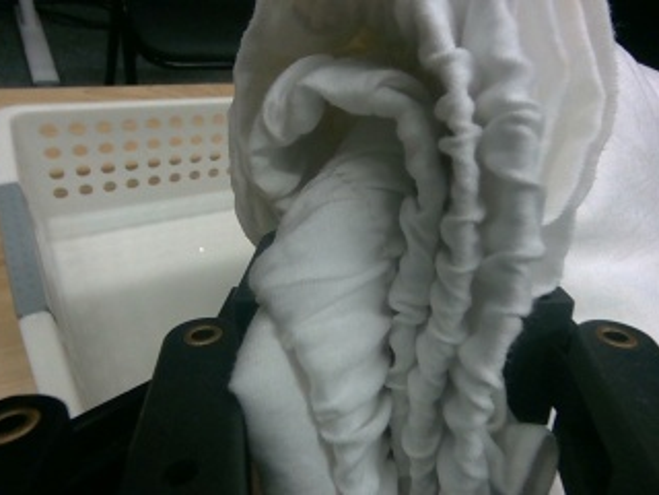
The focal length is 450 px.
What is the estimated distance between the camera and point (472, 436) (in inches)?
2.68

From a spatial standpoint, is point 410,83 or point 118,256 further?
point 118,256

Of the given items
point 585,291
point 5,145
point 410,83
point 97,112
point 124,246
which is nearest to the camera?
point 410,83

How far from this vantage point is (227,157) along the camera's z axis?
1.136 ft

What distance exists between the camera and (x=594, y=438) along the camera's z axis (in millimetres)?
61

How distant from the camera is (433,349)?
68mm

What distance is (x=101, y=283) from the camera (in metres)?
0.285

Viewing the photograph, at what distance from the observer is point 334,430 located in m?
0.069

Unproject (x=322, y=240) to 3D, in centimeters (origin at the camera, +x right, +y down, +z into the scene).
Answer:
(-0.1, -0.1, 7.3)

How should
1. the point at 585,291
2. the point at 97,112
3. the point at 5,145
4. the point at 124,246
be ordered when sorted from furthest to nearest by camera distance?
the point at 124,246, the point at 97,112, the point at 5,145, the point at 585,291

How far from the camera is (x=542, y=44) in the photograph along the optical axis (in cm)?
6.2

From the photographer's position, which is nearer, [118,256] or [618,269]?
[618,269]

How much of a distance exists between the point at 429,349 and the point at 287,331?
0.022m

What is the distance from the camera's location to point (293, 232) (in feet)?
0.244

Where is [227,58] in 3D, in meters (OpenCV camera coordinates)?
(-0.210, -0.390, 0.928)

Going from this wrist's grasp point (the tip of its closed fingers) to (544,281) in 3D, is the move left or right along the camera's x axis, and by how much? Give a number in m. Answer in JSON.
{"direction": "right", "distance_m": 0.022}

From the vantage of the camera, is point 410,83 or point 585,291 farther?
point 585,291

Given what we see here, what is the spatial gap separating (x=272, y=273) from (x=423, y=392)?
31 mm

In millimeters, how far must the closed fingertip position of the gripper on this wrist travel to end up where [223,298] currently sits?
206

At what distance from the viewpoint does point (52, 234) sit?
298 millimetres

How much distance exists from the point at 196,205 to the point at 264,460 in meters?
0.307

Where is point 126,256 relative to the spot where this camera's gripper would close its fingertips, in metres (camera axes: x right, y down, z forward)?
(-0.149, -0.001, 0.190)

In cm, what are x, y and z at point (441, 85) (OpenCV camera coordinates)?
(1.5, -2.2, 6.1)

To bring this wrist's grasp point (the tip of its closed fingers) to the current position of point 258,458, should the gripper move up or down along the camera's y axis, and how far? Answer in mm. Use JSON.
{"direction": "down", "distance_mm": 23}

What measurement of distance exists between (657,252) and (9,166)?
0.885ft

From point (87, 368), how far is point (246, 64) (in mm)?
222

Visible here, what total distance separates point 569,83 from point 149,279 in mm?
280
